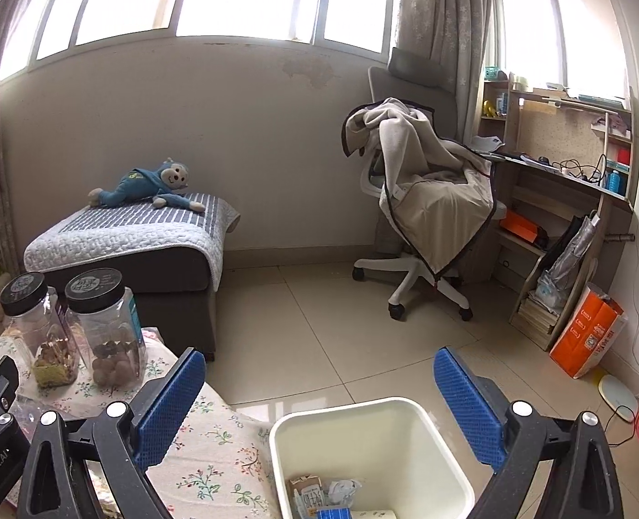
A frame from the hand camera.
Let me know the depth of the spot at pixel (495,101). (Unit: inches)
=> 50.2
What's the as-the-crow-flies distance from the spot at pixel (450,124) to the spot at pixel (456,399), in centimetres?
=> 141.3
